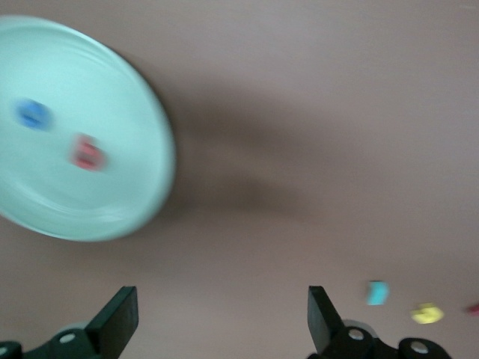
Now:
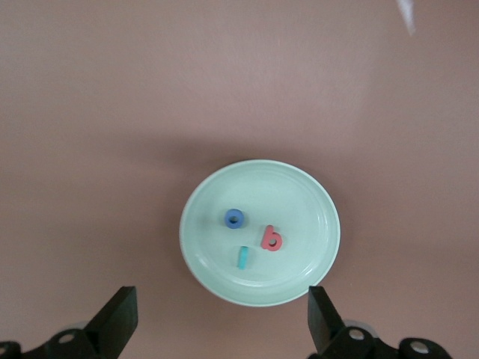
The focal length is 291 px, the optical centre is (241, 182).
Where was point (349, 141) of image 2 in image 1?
[204, 34]
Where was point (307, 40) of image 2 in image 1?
out of view
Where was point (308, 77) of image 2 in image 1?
out of view
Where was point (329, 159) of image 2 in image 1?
[173, 56]
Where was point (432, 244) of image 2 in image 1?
[297, 205]
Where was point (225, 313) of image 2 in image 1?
[32, 240]
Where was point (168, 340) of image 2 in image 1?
out of view
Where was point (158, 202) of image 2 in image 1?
out of view
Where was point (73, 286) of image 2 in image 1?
out of view
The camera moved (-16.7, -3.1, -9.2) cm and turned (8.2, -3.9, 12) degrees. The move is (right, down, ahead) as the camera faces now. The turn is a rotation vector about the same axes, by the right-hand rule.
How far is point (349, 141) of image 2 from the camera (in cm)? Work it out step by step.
In image 1: (204, 34)
Lens distortion: small
Without the rotation = (204, 34) rotated by (-8.2, 3.9, -12) degrees = (202, 92)
Shift in x = 202 - 349 = -147 px
Pixels from centre = 202 - 241 = -39 px
Depth = (focal length * move right - pixels from centre * move ahead) / shift = (291 * (-16.7) - (-39) * (-9.2)) / (-147) = (-4859.7 - 358.8) / (-147) = -5218.5 / (-147) = 35.5 cm
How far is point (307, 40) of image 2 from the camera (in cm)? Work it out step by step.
In image 1: out of view, so can't triangulate
Depth by eye: about 32.4 cm
